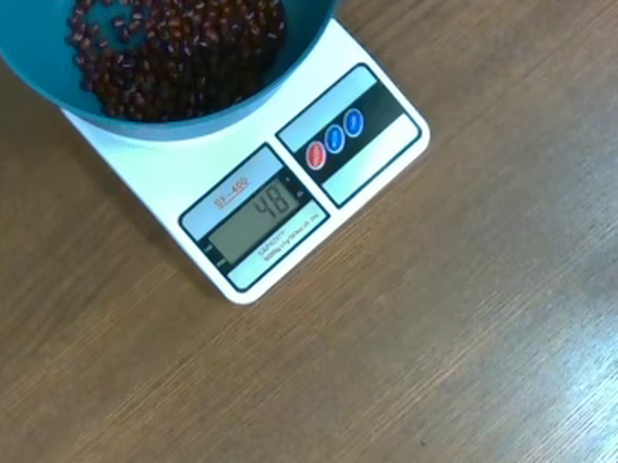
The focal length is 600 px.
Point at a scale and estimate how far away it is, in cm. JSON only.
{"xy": [253, 189], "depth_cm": 33.5}
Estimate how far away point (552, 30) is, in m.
0.366
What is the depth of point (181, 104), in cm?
32.2
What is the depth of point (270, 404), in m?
0.341
